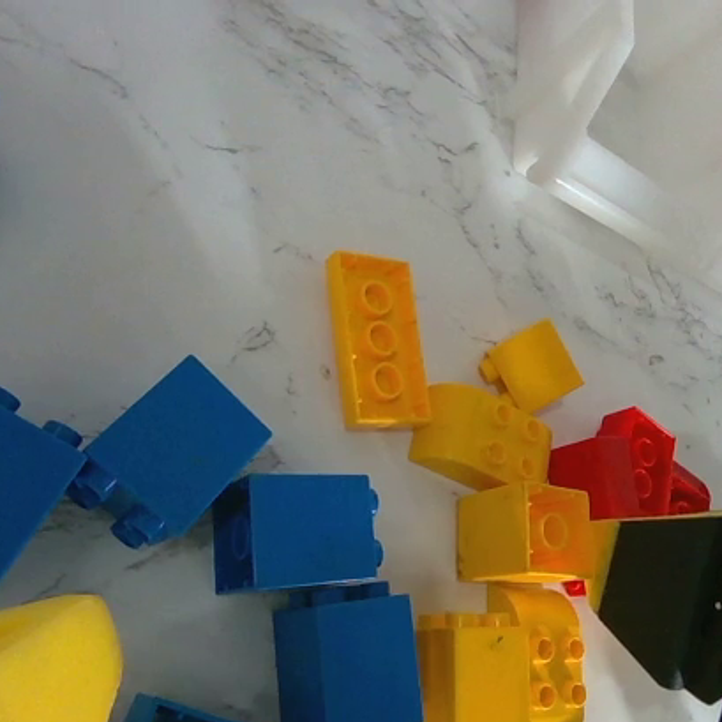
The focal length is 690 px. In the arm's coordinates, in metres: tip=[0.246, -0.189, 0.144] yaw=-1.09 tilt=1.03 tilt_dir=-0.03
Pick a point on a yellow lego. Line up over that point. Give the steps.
Yellow lego: at (382, 378)
Going straight down, the gripper lands at: (167, 641)
Error right in the image: about 0.060 m
Error up in the image: about 0.093 m
Image right, in the arm's axes = (cos(yaw), sin(yaw)) = (cos(-1.09), sin(-1.09)) = (0.462, -0.887)
Image up, in the arm's axes = (-sin(yaw), cos(yaw)) = (0.887, 0.462)
Move = error right * image right + error up * image up = 0.060 * (0.462, -0.887) + 0.093 * (0.887, 0.462) = (0.110, -0.010) m
New position = tip + move = (0.246, -0.189) + (0.110, -0.010) = (0.356, -0.199) m
Distance to move = sqrt(0.110^2 + (-0.010)^2) = 0.110 m
Already lined up (within 0.02 m)? 0.110 >= 0.02, so no
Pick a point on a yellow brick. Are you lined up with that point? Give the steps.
Yellow brick: at (472, 654)
Going straight down, the gripper lands at: (167, 641)
Error right in the image: about 0.085 m
Error up in the image: about -0.001 m
Image right, in the arm's axes = (cos(yaw), sin(yaw)) = (cos(-1.09), sin(-1.09)) = (0.462, -0.887)
Image up, in the arm's axes = (-sin(yaw), cos(yaw)) = (0.887, 0.462)
Move = error right * image right + error up * image up = 0.085 * (0.462, -0.887) + (-0.001) * (0.887, 0.462) = (0.038, -0.076) m
New position = tip + move = (0.246, -0.189) + (0.038, -0.076) = (0.284, -0.265) m
Distance to move = sqrt(0.038^2 + (-0.076)^2) = 0.085 m
Lined up (within 0.02 m)? 0.085 >= 0.02, so no
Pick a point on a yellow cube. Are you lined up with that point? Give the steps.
Yellow cube: at (532, 366)
Going straight down, the gripper lands at: (167, 641)
Error right in the image: about 0.122 m
Error up in the image: about 0.111 m
Image right, in the arm's axes = (cos(yaw), sin(yaw)) = (cos(-1.09), sin(-1.09)) = (0.462, -0.887)
Image up, in the arm's axes = (-sin(yaw), cos(yaw)) = (0.887, 0.462)
Move = error right * image right + error up * image up = 0.122 * (0.462, -0.887) + 0.111 * (0.887, 0.462) = (0.155, -0.057) m
New position = tip + move = (0.246, -0.189) + (0.155, -0.057) = (0.401, -0.246) m
Distance to move = sqrt(0.155^2 + (-0.057)^2) = 0.165 m
Lined up (within 0.02 m)? 0.165 >= 0.02, so no
